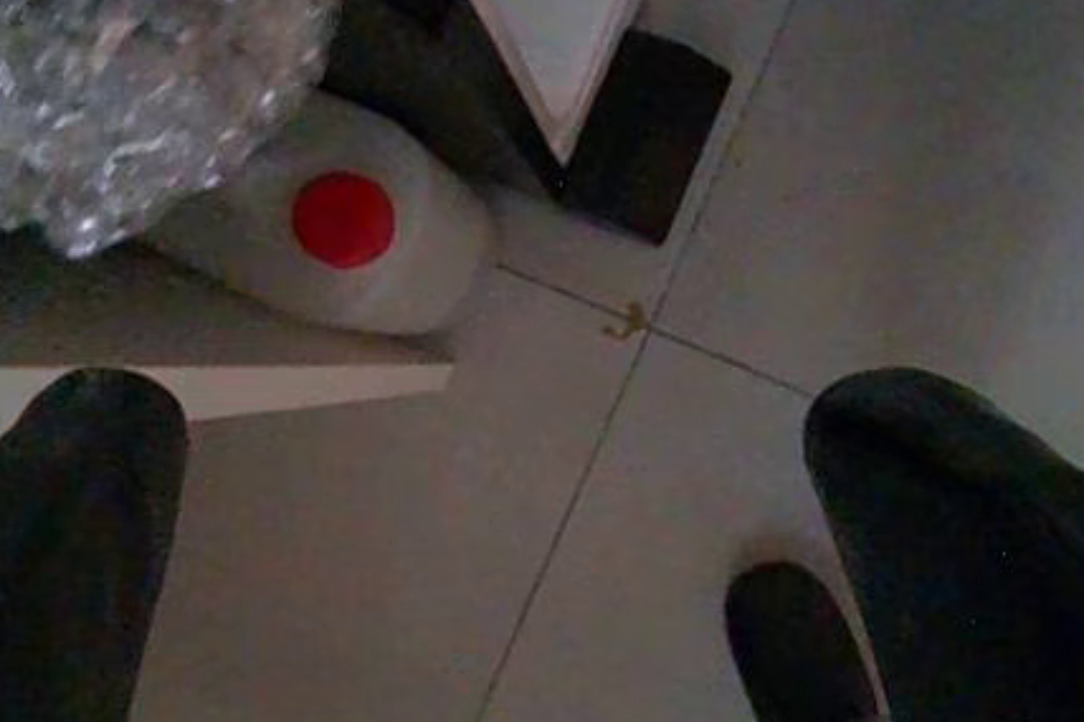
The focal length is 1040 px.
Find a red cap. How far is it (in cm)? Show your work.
Position in the image: (343, 216)
Edge pixels: (289, 220), (396, 220)
Size in the image = 396 - 289 = 107 px
Real size ≈ 5.1 cm
Depth = focal length × real size / size in the image = 1040 × 5.1 / 107 = 49.6 cm
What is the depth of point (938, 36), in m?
0.615
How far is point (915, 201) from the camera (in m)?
0.619
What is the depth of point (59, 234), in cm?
17.0
